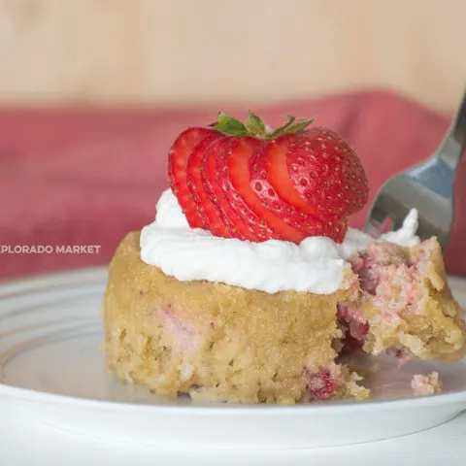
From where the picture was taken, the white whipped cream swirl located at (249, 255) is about 39.5 centimetres away.
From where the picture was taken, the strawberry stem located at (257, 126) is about 41.2 centimetres away.
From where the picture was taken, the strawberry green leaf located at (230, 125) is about 41.3 centimetres away.
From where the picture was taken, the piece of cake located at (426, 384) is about 39.7 centimetres away.
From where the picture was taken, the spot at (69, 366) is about 42.6 centimetres away.
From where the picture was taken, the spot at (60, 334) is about 45.1 centimetres away.
